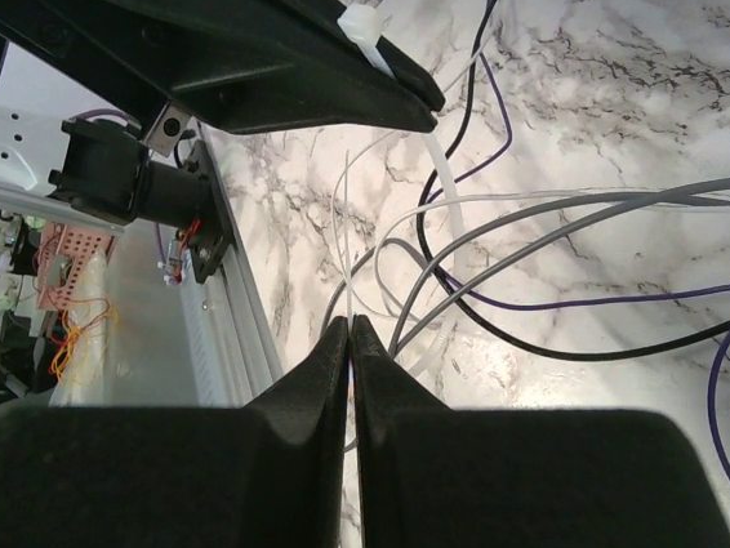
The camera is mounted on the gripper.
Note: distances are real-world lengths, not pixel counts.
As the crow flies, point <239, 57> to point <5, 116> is 0.38 m.
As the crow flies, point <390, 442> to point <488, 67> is 0.26 m.
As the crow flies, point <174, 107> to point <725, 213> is 0.18 m.
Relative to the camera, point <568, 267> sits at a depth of 0.20 m.
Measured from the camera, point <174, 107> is 0.17 m away.
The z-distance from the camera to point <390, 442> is 0.03 m.
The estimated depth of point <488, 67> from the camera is 0.26 m.
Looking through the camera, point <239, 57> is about 0.14 m away.
